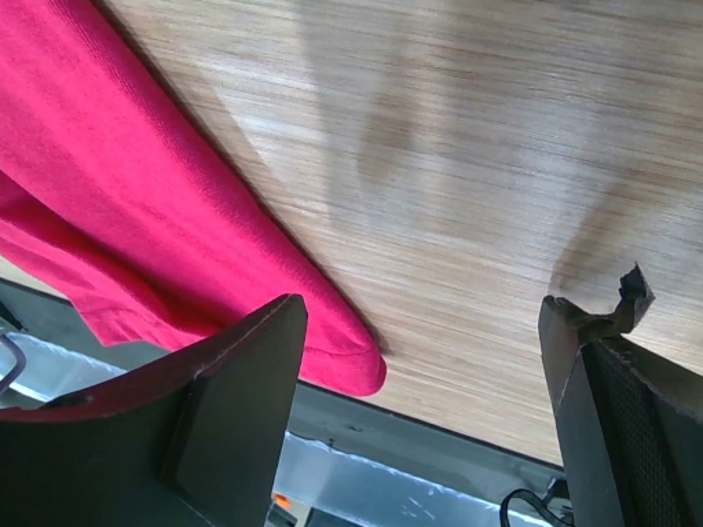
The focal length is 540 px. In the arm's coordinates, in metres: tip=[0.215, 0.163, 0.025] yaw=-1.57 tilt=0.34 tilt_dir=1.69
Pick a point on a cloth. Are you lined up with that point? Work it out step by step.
Cloth: at (114, 204)
Going straight down, the gripper lands at: (439, 261)
Offset right in the image: about -0.120 m
Offset up in the image: about -0.014 m (as if seen from straight overhead; perspective puts the point's pixel above the landing spot)
Image right, in the arm's axes = (cos(yaw), sin(yaw)) = (cos(-1.57), sin(-1.57)) = (0.001, -1.000)
Image up, in the arm's axes = (-sin(yaw), cos(yaw)) = (1.000, 0.001)
Move = offset right * image right + offset up * image up = -0.120 * (0.001, -1.000) + (-0.014) * (1.000, 0.001) = (-0.014, 0.120) m
New position = tip + move = (0.215, 0.163) + (-0.014, 0.120) = (0.201, 0.283) m
Length of the move = sqrt((-0.014)^2 + 0.120^2) = 0.121 m
Lined up (within 0.02 m)? 0.121 >= 0.02, so no
